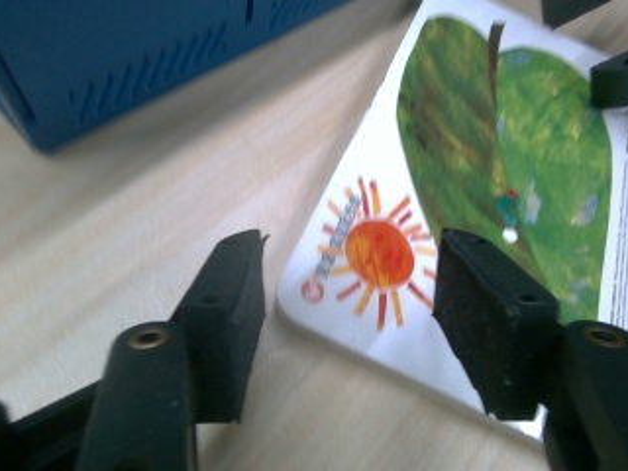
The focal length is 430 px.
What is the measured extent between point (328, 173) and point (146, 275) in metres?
0.072

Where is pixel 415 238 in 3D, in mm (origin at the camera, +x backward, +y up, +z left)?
(-138, -1, -33)

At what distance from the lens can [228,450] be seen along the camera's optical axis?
11.0 centimetres

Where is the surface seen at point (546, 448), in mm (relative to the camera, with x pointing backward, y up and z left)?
(-69, -35, -38)

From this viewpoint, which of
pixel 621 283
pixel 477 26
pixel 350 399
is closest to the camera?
pixel 350 399

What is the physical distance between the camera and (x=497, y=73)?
180 mm

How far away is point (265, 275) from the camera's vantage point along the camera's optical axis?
13.3 cm

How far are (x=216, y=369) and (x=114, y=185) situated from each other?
0.088 meters

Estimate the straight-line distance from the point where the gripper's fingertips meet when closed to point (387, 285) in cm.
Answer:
2.3

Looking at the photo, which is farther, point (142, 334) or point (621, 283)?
point (621, 283)

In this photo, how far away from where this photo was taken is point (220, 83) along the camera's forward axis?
0.537 feet

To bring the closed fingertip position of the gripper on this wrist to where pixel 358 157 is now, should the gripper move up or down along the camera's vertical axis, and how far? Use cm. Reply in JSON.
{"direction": "up", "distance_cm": 3.3}

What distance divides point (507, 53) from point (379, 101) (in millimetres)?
72

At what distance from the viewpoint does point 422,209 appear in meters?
0.143

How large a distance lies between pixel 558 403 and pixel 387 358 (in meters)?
0.059

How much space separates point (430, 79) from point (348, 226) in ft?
0.255

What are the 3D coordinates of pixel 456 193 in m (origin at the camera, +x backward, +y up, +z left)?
(-0.149, 0.015, -0.050)

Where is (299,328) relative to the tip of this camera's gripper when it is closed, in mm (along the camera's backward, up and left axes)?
(-12, -21, 14)

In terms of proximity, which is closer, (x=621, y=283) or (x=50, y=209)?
(x=50, y=209)

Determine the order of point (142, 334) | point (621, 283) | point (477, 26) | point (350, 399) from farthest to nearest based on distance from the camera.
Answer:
1. point (477, 26)
2. point (621, 283)
3. point (350, 399)
4. point (142, 334)

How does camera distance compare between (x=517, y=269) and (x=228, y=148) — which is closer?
(x=517, y=269)

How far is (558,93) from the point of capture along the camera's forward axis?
0.598 ft

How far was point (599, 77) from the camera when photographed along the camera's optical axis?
0.555 feet

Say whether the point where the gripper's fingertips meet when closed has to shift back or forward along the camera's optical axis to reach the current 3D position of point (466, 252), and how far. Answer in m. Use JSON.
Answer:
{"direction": "back", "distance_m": 0.026}

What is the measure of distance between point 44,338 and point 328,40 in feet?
0.520

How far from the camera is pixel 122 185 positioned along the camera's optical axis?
136 millimetres

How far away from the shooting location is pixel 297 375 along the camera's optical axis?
0.401 ft
